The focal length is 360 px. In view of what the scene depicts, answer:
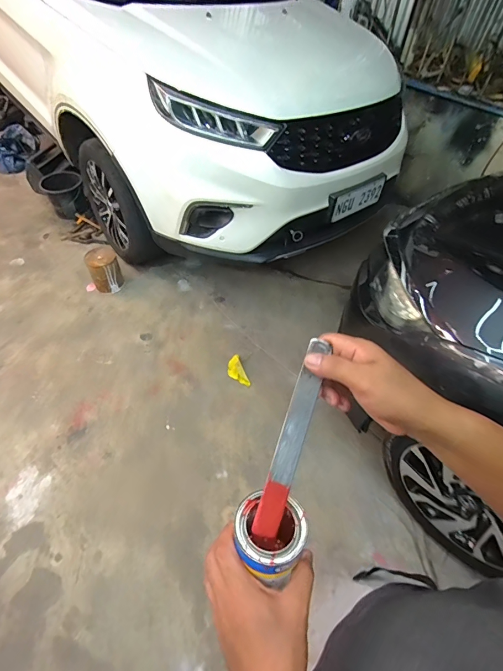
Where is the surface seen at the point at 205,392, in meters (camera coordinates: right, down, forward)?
(-0.215, 0.267, 1.697)

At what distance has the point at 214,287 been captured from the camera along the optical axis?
220.1 cm

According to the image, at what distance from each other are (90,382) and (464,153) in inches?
104.17

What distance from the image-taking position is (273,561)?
1.101 feet

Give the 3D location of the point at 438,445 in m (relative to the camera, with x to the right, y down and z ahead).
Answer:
(0.178, 0.105, 0.347)

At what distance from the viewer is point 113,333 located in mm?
1918

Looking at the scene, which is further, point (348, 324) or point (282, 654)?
point (348, 324)

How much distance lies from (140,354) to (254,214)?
893mm

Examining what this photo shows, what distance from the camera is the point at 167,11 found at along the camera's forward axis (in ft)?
6.143

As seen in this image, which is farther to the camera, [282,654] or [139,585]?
[139,585]

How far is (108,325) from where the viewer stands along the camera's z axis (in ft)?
6.368

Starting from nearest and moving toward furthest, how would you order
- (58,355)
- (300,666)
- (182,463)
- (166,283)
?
(300,666), (182,463), (58,355), (166,283)

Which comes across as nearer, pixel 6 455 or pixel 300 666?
pixel 300 666

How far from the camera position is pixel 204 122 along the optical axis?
1.552 meters

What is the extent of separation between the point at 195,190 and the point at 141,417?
40.90 inches

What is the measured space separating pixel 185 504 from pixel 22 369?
107.5 centimetres

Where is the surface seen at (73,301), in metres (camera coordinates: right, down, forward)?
(-1.033, -0.198, 2.115)

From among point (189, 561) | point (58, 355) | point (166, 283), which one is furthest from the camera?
point (166, 283)

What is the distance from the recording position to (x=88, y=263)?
2.022 meters

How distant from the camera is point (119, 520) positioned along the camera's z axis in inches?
54.04

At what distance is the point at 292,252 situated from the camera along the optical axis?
6.181ft

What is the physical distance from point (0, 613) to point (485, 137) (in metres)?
3.265

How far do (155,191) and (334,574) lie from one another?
63.26 inches
